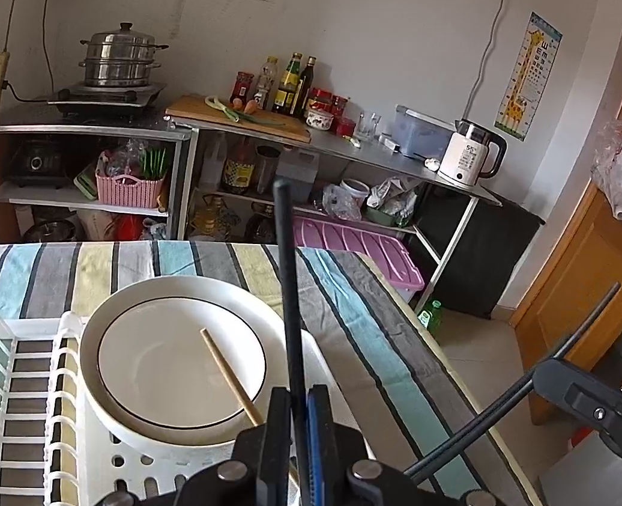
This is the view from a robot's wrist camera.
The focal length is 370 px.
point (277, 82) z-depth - 135.1 cm
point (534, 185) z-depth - 179.6 cm
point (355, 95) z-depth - 144.3 cm
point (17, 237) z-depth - 111.6 cm
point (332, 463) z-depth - 7.6 cm
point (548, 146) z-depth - 169.1 cm
